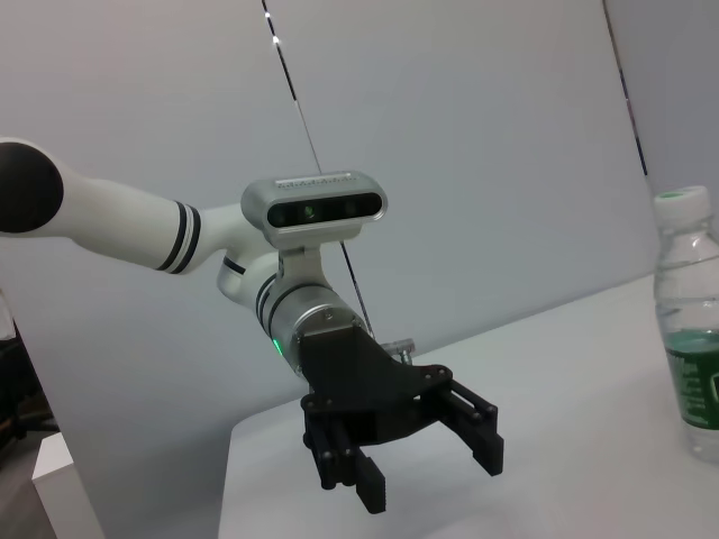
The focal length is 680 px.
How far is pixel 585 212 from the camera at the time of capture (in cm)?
90.3

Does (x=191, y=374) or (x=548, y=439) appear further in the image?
(x=191, y=374)

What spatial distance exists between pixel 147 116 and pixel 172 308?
23.6 centimetres

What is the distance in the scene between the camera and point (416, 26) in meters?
0.836

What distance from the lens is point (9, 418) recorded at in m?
2.511

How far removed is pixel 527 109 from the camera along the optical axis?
2.850 feet

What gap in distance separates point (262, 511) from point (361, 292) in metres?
0.352

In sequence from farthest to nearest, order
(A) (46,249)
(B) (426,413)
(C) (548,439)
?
(A) (46,249)
(C) (548,439)
(B) (426,413)

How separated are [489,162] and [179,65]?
0.398m

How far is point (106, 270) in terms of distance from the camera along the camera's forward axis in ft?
2.749

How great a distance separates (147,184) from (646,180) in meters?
0.639

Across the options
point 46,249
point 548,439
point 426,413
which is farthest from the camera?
point 46,249

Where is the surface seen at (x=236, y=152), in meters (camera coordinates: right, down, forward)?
(-0.161, -0.146, 0.838)

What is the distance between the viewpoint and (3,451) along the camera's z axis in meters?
2.619

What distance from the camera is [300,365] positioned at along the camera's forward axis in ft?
1.469

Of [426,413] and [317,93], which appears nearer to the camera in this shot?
[426,413]

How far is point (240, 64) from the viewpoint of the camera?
821 millimetres

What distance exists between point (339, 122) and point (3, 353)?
6.929ft

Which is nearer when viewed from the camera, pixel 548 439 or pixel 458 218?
pixel 548 439

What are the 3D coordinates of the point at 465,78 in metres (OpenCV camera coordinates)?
(0.123, -0.241, 0.853)

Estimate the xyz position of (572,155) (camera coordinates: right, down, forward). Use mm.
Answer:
(266, -150, 887)

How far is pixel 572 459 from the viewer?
1.701 feet

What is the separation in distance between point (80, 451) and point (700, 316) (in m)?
0.742
